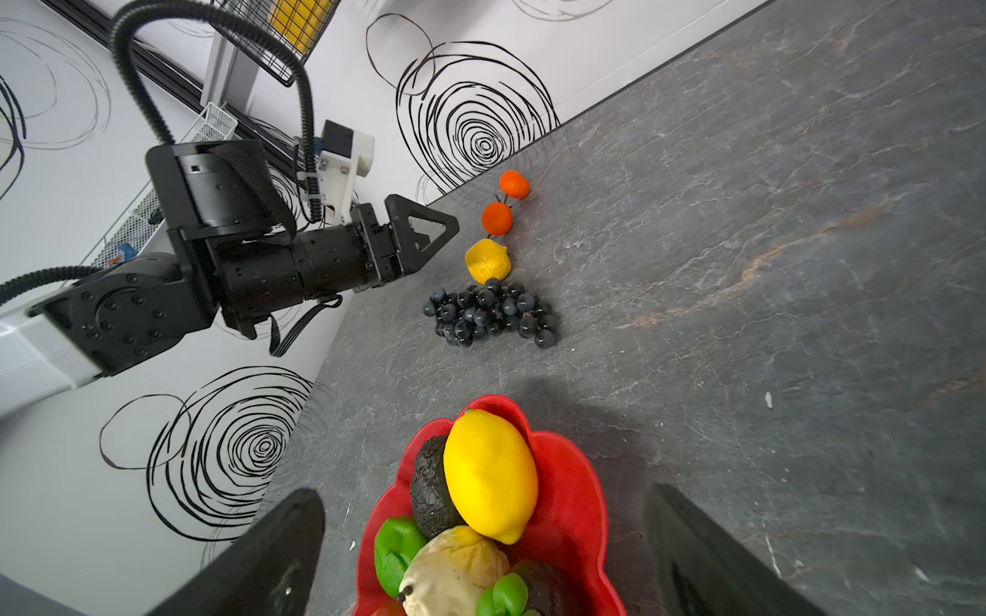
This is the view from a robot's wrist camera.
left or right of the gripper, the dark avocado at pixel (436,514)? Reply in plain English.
From the hand's current position, the dark avocado at pixel (436,514) is to the left.
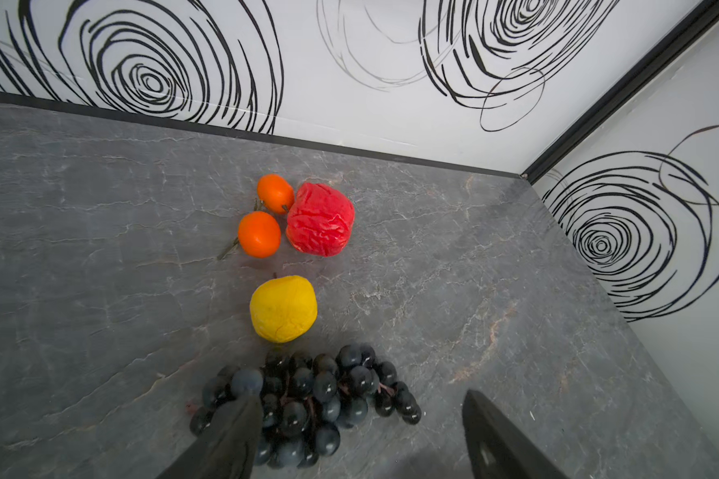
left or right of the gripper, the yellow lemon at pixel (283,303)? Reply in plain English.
From the hand's current position, the yellow lemon at pixel (283,303) is to the left.
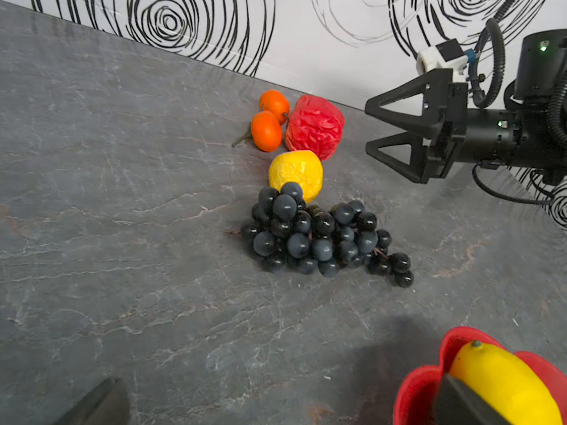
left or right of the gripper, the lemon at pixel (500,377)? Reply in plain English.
From the hand's current position, the lemon at pixel (500,377) is to the right.
